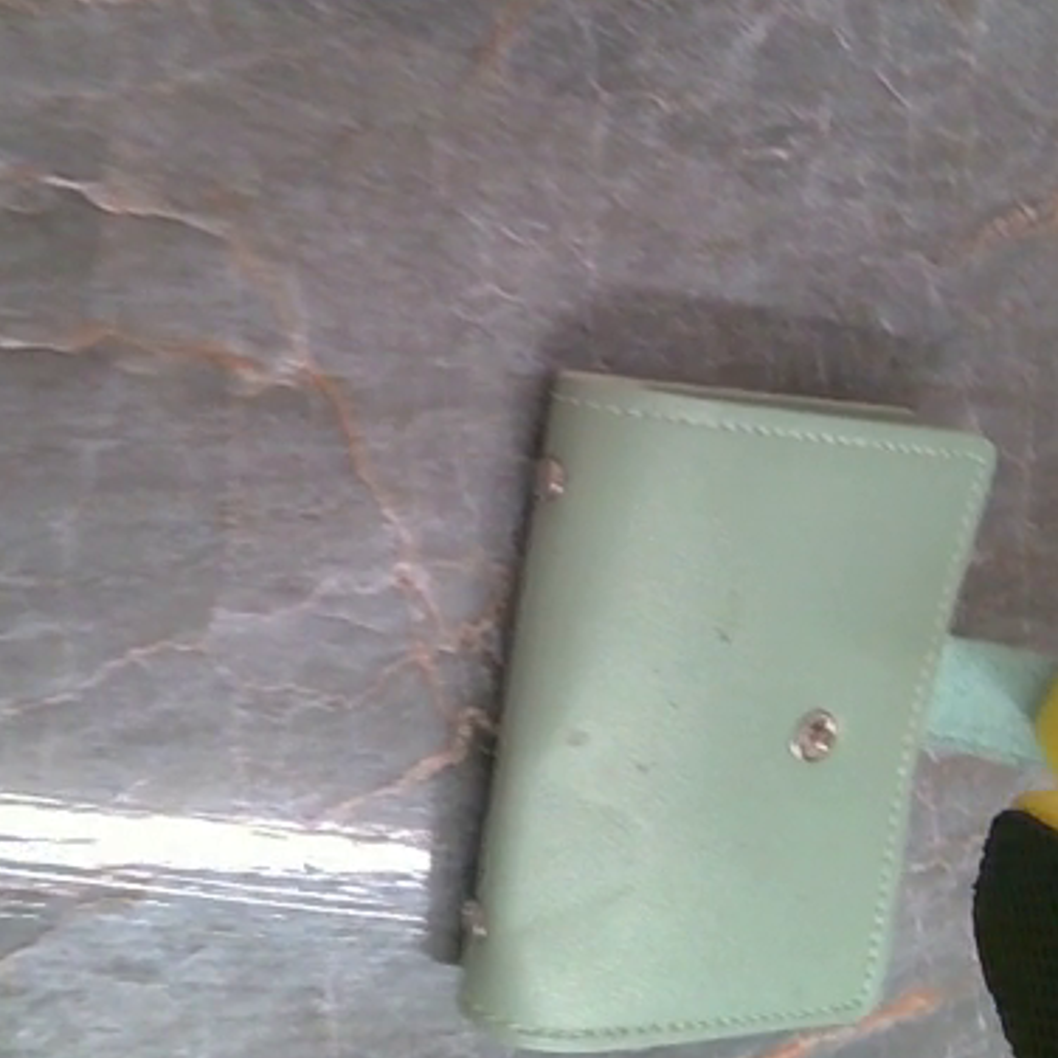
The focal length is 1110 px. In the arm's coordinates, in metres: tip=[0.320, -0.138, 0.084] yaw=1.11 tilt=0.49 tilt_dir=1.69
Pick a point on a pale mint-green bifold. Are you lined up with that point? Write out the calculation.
Pale mint-green bifold: at (735, 662)
Where the gripper would land: (234, 590)
Gap right in the image ≈ 0.073 m
Gap up in the image ≈ -0.016 m
Image right, in the arm's axes = (cos(yaw), sin(yaw)) = (cos(1.11), sin(1.11)) = (0.445, 0.896)
Image up, in the arm's axes = (-sin(yaw), cos(yaw)) = (-0.896, 0.445)
Move = gap right × image right + gap up × image up = 0.073 × (0.445, 0.896) + (-0.016) × (-0.896, 0.445) = (0.047, 0.058) m
Goal = tip + move = (0.320, -0.138) + (0.047, 0.058) = (0.367, -0.080) m
Distance to move = √(0.047² + 0.058²) = 0.075 m
Lined up (within 0.02 m)? 0.075 ≥ 0.02, so no
